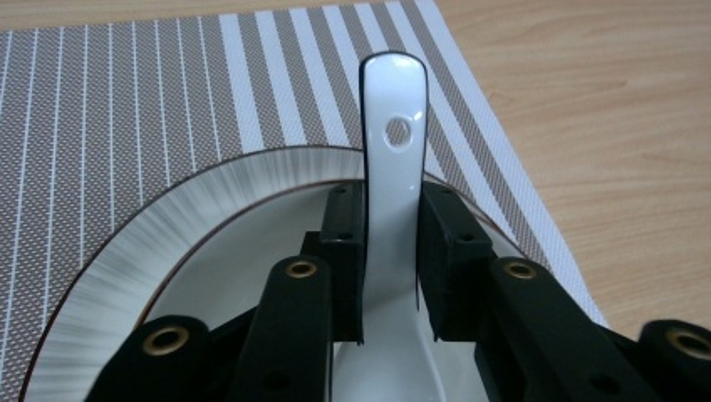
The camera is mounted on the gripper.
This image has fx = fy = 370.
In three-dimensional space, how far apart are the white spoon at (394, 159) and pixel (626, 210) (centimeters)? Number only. 18.6
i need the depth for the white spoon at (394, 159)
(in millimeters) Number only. 90
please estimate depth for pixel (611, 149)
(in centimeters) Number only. 22.4
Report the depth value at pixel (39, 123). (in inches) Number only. 7.3
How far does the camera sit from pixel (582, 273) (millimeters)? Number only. 185
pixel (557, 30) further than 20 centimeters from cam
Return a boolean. true
